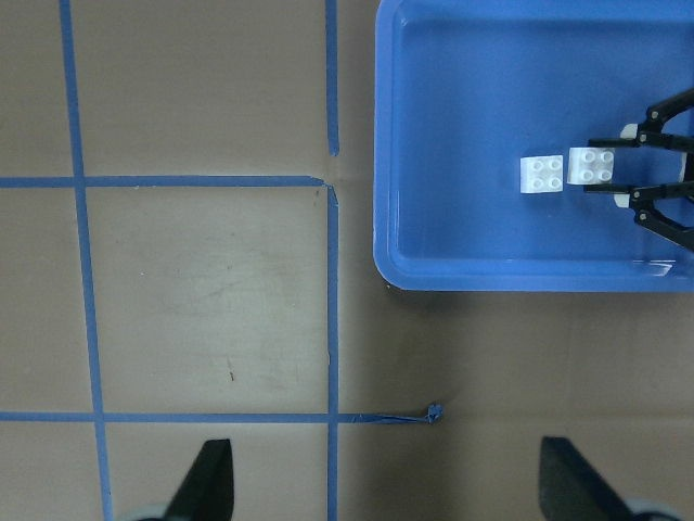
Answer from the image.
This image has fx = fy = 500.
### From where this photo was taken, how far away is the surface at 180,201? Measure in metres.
approximately 0.477 metres

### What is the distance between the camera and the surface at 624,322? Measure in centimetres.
approximately 49.5 centimetres

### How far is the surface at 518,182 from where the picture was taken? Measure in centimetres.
approximately 47.1 centimetres

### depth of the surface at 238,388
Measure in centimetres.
approximately 50.8 centimetres

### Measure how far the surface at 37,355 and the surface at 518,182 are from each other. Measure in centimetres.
approximately 50.1 centimetres

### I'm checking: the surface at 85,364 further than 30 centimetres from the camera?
yes

